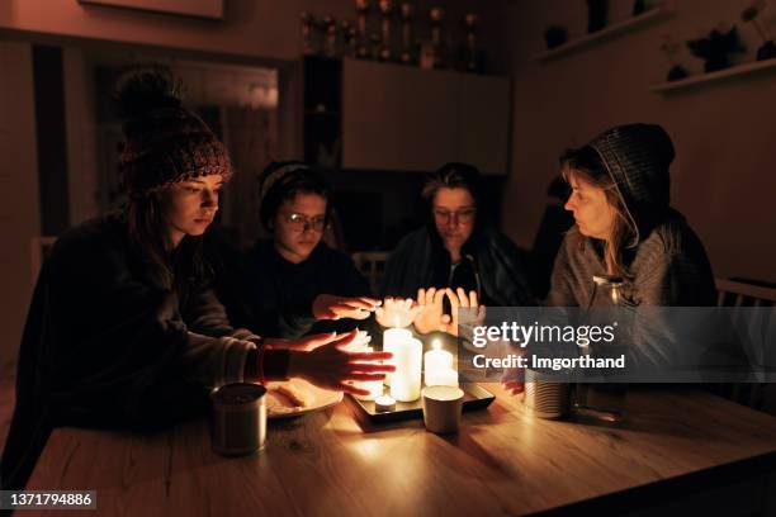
Which has the lower depth value, the woman wearing knitted hat at (629,233) or the teenager wearing glasses at (297,264)? -> the woman wearing knitted hat
Estimate, in the real 3D scene, the distance from the teenager wearing glasses at (297,264) to the woman wearing knitted hat at (629,233). -> 1.04 m
If you measured straight from the pom-pom hat at (162,134) to the black tray at (416,407) with a ruler, what would you get? -> 0.78 m
